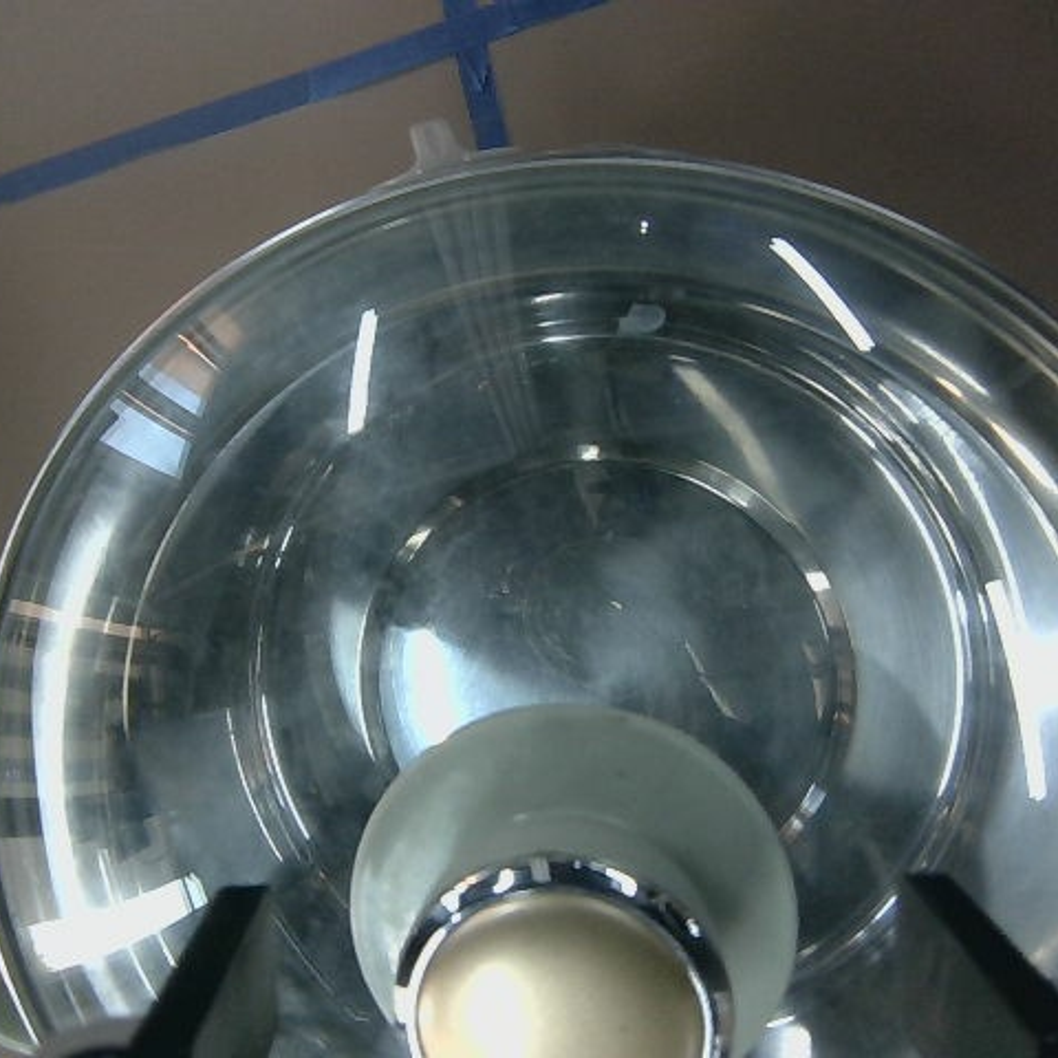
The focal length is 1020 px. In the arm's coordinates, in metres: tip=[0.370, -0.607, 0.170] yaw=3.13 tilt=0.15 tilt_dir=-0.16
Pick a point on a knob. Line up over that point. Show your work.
Knob: at (558, 997)
Spot straight below the gripper: (578, 904)
Error right in the image ≈ 0.000 m
Error up in the image ≈ 0.001 m
Image right, in the arm's axes = (cos(yaw), sin(yaw)) = (cos(3.13), sin(3.13)) = (-1.000, 0.012)
Image up, in the arm's axes = (-sin(yaw), cos(yaw)) = (-0.012, -1.000)
Move = error right × image right + error up × image up = 0.000 × (-1.000, 0.012) + 0.001 × (-0.012, -1.000) = (0.000, -0.001) m
Goal = tip + move = (0.370, -0.607) + (0.000, -0.001) = (0.370, -0.608) m
Distance to move = √(0.000² + (-0.001)²) = 0.001 m
Already lined up (within 0.02 m)? 0.001 < 0.02, so yes
